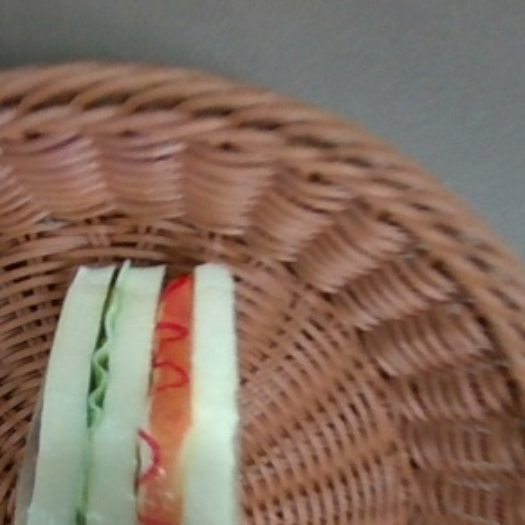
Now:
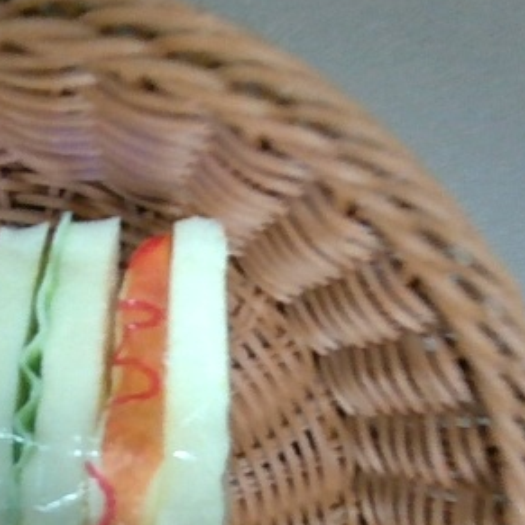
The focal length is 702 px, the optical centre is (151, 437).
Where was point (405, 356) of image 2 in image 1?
[434, 321]
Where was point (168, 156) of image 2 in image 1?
[238, 193]
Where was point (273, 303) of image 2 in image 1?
[322, 295]
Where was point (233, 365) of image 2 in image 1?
[296, 347]
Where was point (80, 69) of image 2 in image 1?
[175, 141]
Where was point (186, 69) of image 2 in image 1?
[255, 133]
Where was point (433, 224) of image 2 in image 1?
[446, 219]
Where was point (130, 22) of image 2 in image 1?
[213, 105]
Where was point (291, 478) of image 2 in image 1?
[351, 434]
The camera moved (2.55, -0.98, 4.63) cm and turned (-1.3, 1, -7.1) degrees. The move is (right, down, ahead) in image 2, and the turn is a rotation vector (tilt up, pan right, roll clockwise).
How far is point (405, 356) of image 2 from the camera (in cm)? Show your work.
Match in image 1: (434, 321)
Lens distortion: small
Corrected for the turn = (434, 321) rotated by (1.3, -1, 7.1) degrees = (434, 341)
Disparity in x = 434 - 405 = 29 px
Pixels from centre = 434 - 151 = 283 px
Depth = (focal length * move right - pixels from centre * move ahead) / disparity = (702 * 2.55 - 283 * 4.63) / 29 = (1790.1 - 1310.29) / 29 = 479.81 / 29 = 16.5 cm
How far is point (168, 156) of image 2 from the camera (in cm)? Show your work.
Match in image 1: (238, 193)
Lens distortion: small
Corrected for the turn = (238, 193) rotated by (1.3, -1, 7.1) degrees = (257, 188)
Disparity in x = 257 - 168 = 89 px
Pixels from centre = 257 - 151 = 106 px
Depth = (focal length * move right - pixels from centre * move ahead) / disparity = (702 * 2.55 - 106 * 4.63) / 89 = (1790.1 - 490.78) / 89 = 1299.32 / 89 = 14.6 cm
